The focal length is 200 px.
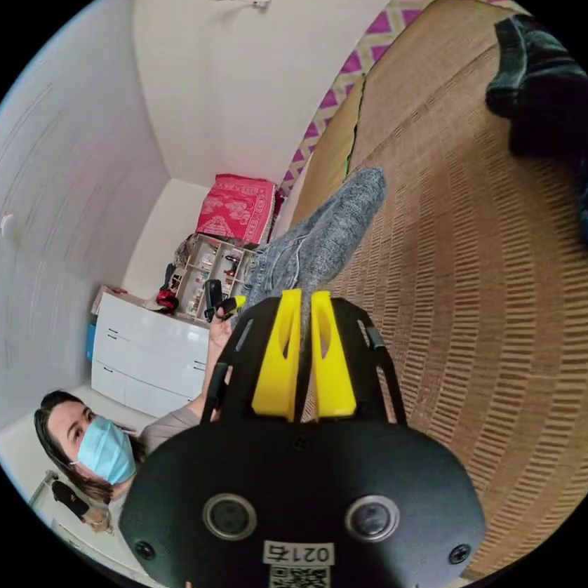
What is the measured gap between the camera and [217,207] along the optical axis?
2805 mm

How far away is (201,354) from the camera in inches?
99.99

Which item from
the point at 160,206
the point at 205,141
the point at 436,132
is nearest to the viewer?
the point at 436,132

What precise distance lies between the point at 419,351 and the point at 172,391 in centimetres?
331.9

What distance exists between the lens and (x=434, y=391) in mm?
215

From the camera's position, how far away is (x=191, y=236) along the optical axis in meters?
2.972

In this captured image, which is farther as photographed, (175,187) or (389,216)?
(175,187)

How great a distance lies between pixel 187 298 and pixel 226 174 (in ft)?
6.912

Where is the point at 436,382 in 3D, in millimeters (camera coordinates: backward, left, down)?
(-218, -196, 125)

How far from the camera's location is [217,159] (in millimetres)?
2464

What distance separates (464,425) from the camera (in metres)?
0.153

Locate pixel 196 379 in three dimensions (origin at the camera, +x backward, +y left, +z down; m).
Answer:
(-2.529, 1.415, 1.210)

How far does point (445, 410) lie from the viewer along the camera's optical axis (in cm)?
18.8

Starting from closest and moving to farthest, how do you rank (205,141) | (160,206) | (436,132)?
(436,132) → (205,141) → (160,206)

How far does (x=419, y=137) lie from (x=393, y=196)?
0.542ft

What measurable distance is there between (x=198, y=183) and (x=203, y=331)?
8.723ft

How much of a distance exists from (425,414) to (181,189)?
428.0cm

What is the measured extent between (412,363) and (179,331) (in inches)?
113.25

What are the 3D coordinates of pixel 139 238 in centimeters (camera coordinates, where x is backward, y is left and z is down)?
(-295.8, 283.6, -98.0)

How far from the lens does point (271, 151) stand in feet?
7.121

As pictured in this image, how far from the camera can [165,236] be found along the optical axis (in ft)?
10.024

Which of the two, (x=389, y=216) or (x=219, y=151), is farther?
(x=219, y=151)

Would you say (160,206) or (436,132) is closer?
(436,132)
